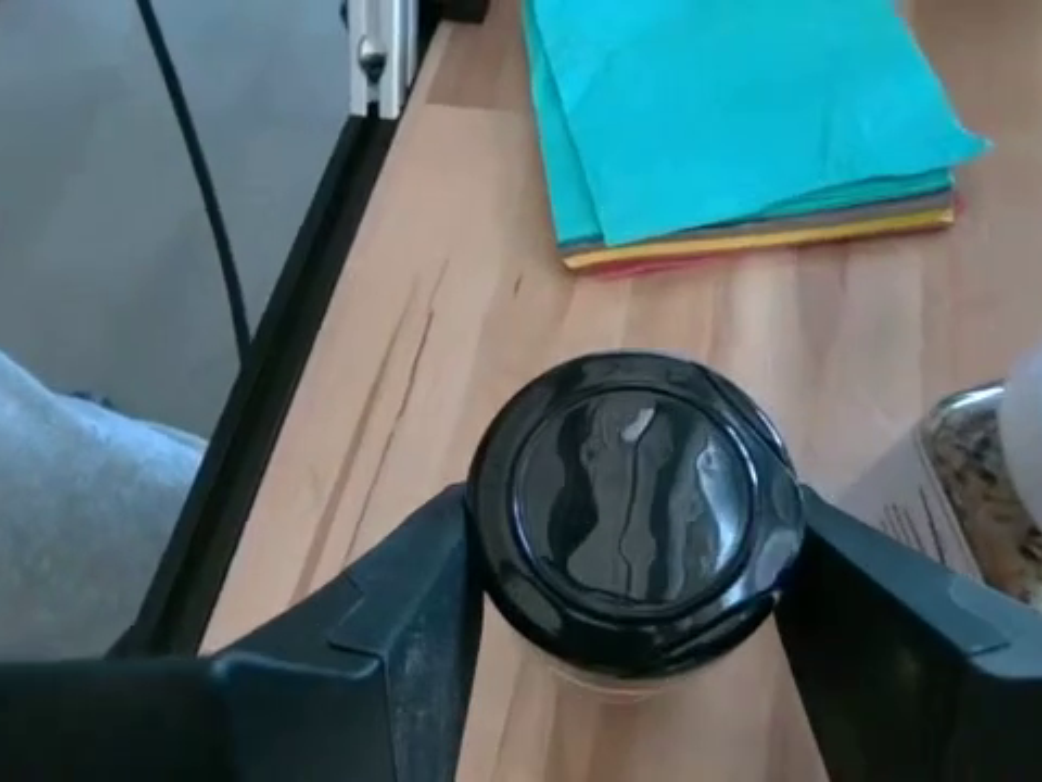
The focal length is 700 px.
Judging by the image, how wide do you think the glossy black round lid at column 637, row 522 is?
1.6 in

